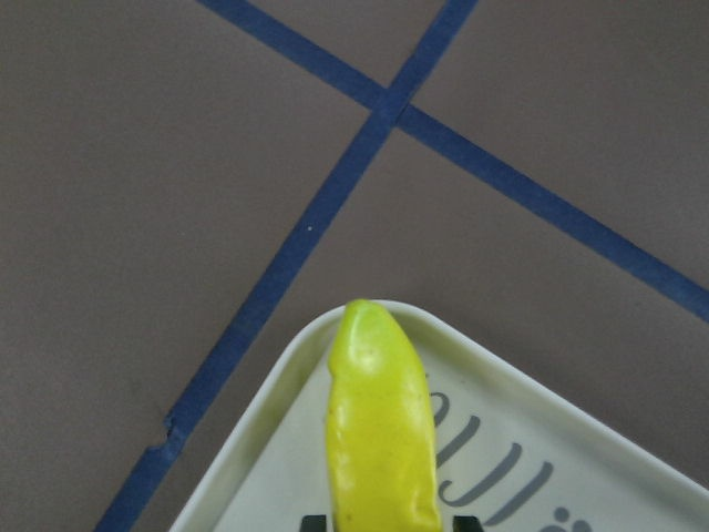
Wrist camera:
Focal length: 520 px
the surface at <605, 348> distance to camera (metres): 0.176
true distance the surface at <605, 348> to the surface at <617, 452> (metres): 0.034
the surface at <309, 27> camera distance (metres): 0.185
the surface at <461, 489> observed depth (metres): 0.168
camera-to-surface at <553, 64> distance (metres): 0.186
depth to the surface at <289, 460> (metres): 0.167
